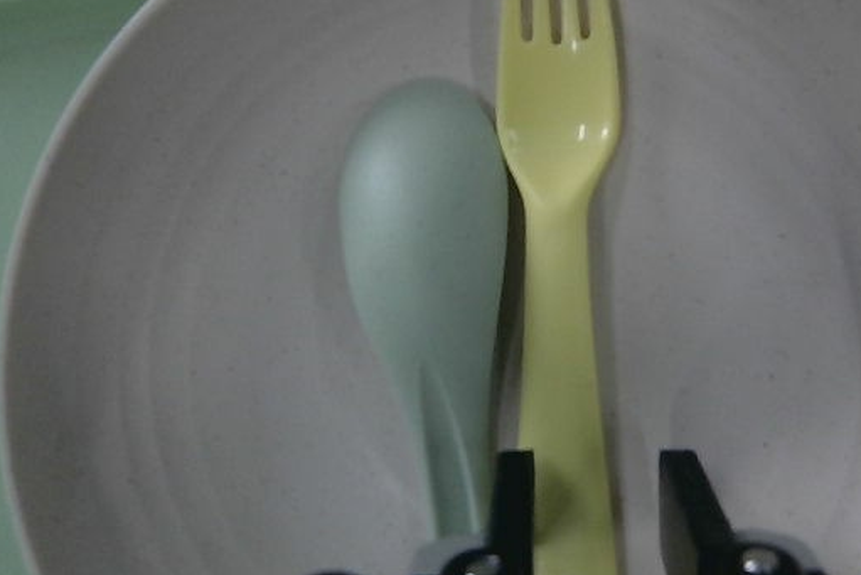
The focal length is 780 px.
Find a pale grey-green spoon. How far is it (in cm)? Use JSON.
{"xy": [425, 235], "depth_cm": 15.8}
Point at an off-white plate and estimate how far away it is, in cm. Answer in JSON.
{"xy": [838, 235], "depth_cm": 15.9}
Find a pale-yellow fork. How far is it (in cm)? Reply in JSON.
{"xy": [560, 134], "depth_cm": 16.4}
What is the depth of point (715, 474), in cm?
16.3
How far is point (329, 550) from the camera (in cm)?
17.3
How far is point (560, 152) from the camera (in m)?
0.163
